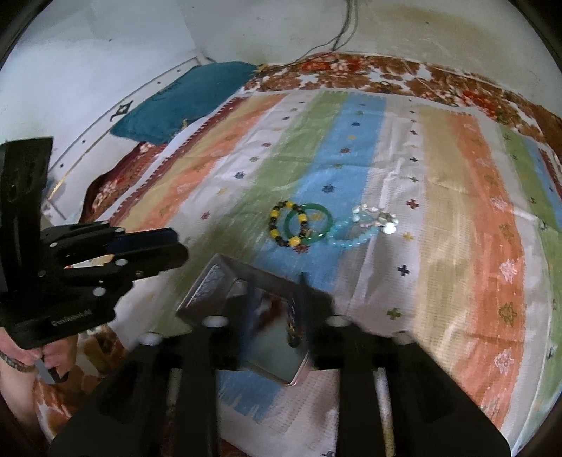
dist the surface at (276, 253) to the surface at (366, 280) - 127 mm.
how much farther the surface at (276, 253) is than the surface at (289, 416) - 141 mm.
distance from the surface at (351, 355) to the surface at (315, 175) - 347 mm.
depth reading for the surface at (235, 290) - 274 mm.
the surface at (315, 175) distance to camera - 380 mm.
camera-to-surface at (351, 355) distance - 66 mm.
